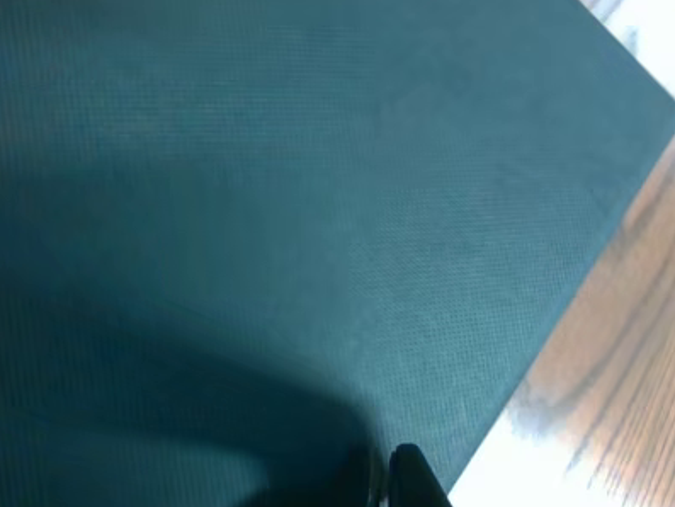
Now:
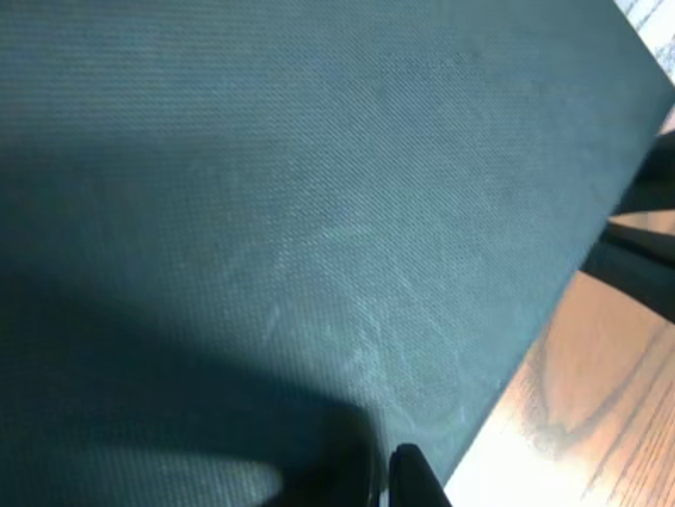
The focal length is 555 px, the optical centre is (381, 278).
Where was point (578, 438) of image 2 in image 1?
[561, 412]
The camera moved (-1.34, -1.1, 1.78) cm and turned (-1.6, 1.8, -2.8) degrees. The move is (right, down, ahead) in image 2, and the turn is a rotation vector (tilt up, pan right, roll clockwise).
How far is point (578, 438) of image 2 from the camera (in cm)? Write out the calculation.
In image 1: (561, 412)
Lens distortion: small
Without the rotation = (561, 412) rotated by (1.6, -1.8, 2.8) degrees = (535, 403)
Shift in x = 535 − 578 = -43 px
Pixels from centre = 535 − 381 = 154 px
Depth = (focal length × move right − pixels from centre × move ahead) / shift = (555 × (-1.34) − 154 × 1.78) / (-43) = (-743.7 − 274.12) / (-43) = -1017.82 / (-43) = 23.7 cm
